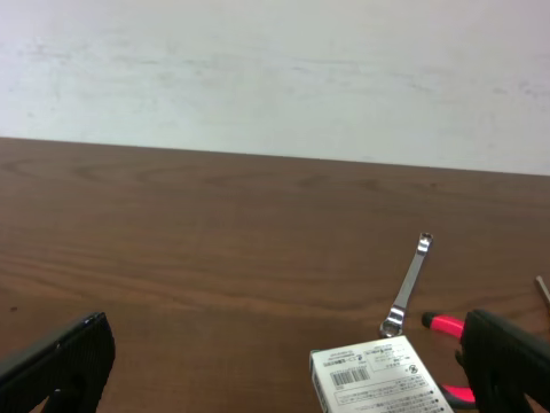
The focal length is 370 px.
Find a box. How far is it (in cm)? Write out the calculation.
Location: (370, 378)
Endpoints: (312, 374), (429, 374)
Apparent span = 429 - 312 = 117 px
Actual span ≈ 8.0 cm
Distance = focal length * actual span / apparent span = 370 * 8.0 / 117 = 25.3 cm
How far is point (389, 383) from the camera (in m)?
0.247
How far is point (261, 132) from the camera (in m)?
0.598
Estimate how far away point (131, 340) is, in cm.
29.4
